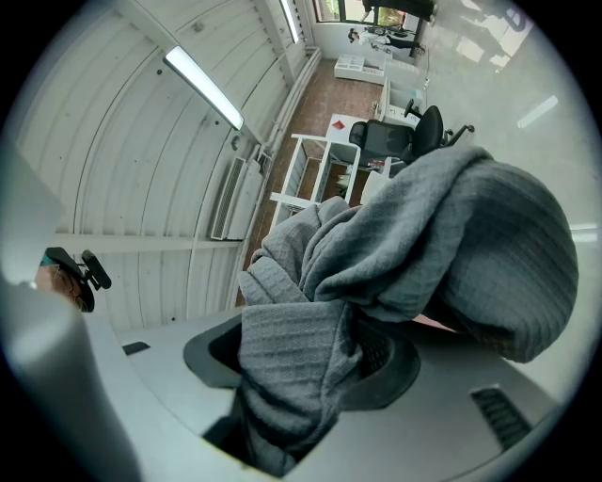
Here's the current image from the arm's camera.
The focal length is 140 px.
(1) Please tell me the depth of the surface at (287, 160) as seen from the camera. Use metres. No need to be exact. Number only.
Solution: 2.6
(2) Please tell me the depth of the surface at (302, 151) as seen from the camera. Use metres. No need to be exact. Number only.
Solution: 2.1
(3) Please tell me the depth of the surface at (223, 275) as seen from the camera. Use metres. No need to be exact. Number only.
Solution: 2.7
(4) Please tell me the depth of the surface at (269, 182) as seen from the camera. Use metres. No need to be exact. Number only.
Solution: 2.6
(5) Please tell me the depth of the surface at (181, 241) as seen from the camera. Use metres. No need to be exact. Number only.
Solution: 1.5
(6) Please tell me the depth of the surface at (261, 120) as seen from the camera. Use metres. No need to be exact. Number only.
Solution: 2.3
